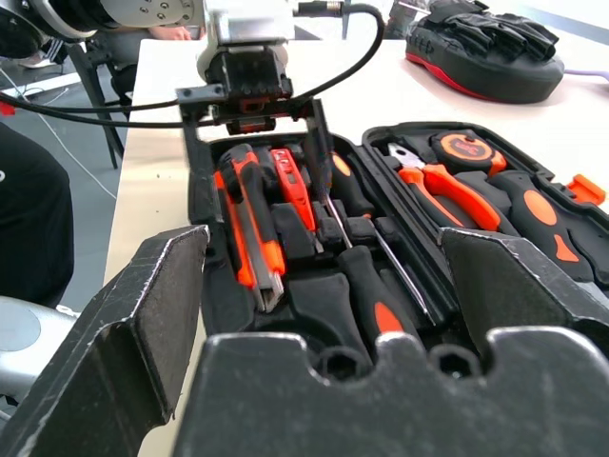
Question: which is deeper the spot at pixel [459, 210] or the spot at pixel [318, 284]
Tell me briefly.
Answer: The more distant is the spot at pixel [459, 210].

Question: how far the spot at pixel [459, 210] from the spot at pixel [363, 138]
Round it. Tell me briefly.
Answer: That's roughly 11cm.

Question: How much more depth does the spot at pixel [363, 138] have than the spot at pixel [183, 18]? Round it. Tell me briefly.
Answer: It's 6cm deeper.

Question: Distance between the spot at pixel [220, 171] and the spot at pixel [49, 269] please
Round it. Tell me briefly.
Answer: Roughly 46cm.

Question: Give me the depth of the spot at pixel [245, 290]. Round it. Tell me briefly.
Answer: It's 21cm away.

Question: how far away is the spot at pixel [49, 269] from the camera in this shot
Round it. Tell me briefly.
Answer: Looks like 59cm.

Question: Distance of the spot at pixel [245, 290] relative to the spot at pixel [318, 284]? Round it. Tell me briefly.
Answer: Around 4cm.

